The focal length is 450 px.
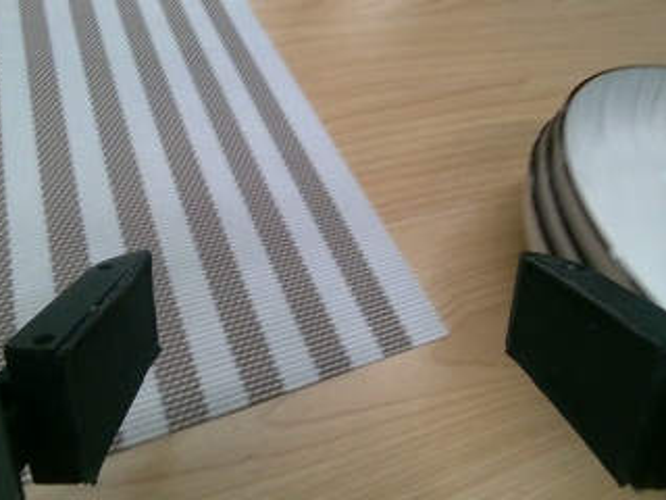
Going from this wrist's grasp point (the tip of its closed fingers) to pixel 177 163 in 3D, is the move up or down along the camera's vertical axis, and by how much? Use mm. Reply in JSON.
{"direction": "up", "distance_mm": 41}

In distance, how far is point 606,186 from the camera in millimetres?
183

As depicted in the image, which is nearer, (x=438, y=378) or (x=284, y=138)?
(x=438, y=378)

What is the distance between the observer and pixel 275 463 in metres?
0.12

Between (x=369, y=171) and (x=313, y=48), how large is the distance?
0.09m

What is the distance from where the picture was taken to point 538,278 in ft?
0.30

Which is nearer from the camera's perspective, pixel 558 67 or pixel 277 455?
pixel 277 455

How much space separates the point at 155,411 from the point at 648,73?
0.741 ft

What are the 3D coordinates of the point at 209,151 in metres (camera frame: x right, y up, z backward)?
(-0.050, 0.040, -0.179)

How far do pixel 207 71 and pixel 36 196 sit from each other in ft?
0.33

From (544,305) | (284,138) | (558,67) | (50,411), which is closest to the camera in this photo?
(50,411)

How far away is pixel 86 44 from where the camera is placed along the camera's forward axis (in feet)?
0.65

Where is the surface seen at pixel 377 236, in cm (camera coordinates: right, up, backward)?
(1.7, 0.5, -17.4)

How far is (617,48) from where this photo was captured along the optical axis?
0.33m

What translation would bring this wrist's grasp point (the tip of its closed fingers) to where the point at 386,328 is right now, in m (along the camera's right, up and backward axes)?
(0.018, -0.018, -0.037)

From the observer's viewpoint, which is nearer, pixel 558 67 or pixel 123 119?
pixel 123 119

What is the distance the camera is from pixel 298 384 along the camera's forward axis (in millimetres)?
133

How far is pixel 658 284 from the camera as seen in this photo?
0.541ft

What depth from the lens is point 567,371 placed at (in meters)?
0.08

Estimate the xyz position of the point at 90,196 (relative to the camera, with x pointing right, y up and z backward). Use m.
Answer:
(-0.086, 0.019, -0.152)

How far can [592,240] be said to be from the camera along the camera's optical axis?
12.8cm

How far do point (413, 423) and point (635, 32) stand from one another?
14.27 inches

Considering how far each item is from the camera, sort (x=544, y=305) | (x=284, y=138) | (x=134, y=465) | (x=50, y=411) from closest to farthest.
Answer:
(x=50, y=411) < (x=544, y=305) < (x=134, y=465) < (x=284, y=138)

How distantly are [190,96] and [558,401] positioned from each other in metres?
0.18

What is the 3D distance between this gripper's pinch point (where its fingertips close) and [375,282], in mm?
50

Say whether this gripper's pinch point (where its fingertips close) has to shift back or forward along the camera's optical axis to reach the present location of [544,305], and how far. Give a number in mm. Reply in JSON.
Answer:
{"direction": "back", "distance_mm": 25}

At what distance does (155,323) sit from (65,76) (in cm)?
15.1
